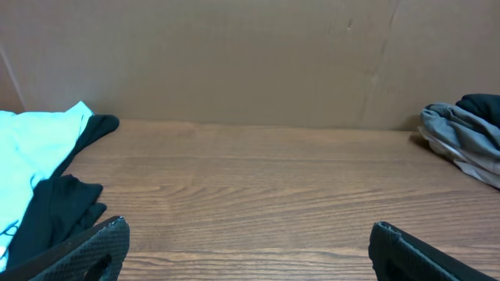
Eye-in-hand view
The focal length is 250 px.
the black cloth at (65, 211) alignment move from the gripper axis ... 0.222 m left; 0.136 m down
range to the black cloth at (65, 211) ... 0.302 m
